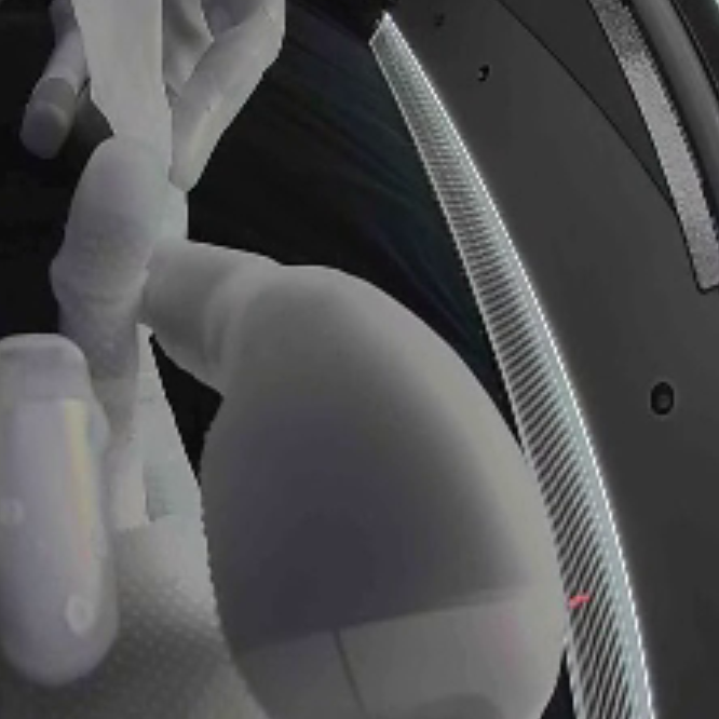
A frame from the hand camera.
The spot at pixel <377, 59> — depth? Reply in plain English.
Roughly 2.73 metres from the viewpoint.

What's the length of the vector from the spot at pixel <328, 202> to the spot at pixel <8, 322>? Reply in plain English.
They're about 1.06 metres apart.

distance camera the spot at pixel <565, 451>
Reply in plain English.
The depth is 1.50 metres.

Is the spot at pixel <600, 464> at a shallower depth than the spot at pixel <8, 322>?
no

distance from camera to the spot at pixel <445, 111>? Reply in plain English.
Depth: 2.31 metres.

